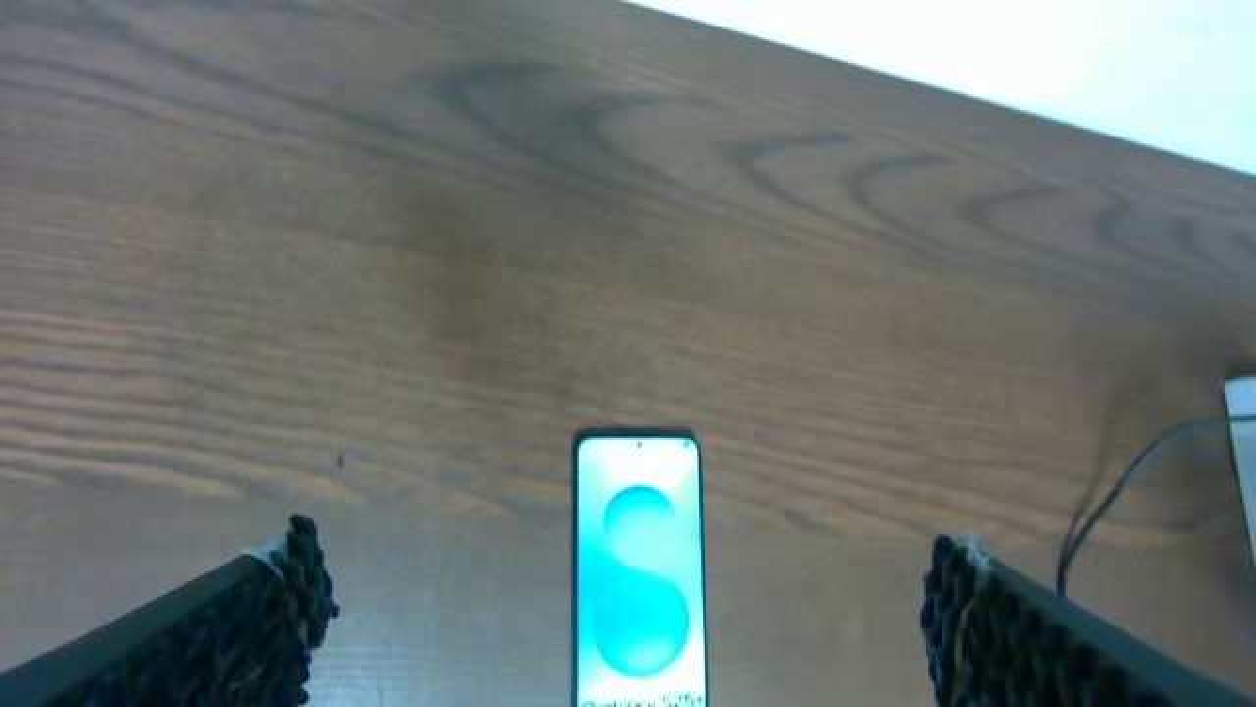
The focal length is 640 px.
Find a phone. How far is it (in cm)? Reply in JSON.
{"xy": [638, 566], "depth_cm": 35.3}
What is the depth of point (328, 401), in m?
0.336
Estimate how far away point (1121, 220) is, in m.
0.535
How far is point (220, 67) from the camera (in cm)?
35.8
